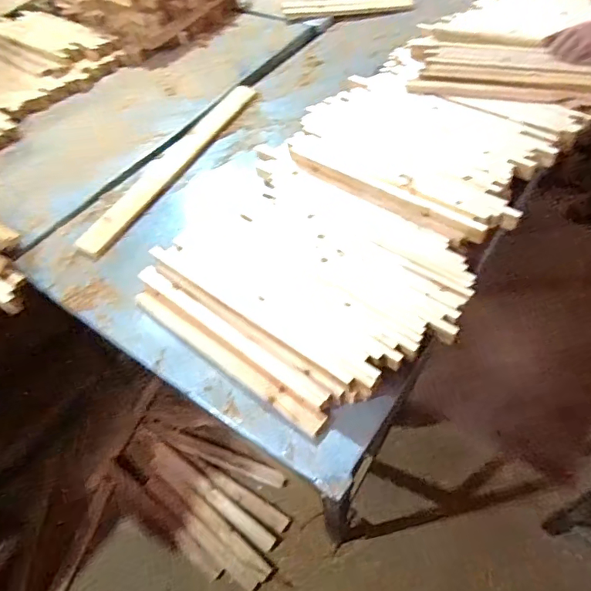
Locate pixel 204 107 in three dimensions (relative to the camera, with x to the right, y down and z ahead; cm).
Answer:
(-28.1, -57.8, 142.2)

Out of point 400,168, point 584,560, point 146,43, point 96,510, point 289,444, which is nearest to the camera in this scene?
point 289,444

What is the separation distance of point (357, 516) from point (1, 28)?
2105 mm

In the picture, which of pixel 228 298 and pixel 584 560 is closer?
pixel 228 298

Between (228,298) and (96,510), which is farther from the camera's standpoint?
(96,510)

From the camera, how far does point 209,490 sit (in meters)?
1.351

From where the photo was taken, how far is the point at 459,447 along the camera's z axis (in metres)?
1.506

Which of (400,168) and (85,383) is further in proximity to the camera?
(85,383)

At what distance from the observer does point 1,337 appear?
1335 millimetres

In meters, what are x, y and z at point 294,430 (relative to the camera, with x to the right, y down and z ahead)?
(-0.002, 0.232, 0.795)

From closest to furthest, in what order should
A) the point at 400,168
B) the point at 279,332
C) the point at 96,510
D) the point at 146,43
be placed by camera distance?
the point at 279,332
the point at 400,168
the point at 96,510
the point at 146,43

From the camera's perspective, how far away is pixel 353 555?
1.272 metres

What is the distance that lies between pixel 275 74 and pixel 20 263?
95.9 centimetres

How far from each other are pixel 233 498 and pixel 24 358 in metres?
0.746

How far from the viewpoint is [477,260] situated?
1.019 meters

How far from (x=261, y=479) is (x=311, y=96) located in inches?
46.24

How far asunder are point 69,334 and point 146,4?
1.141 meters

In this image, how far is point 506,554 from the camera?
1.226 metres

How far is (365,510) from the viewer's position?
129.4 cm

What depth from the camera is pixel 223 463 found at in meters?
1.401

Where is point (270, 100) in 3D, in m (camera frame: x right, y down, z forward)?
(-0.078, -0.604, 1.433)

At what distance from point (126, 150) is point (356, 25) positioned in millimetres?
938

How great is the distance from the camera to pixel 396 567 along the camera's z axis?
4.121 feet
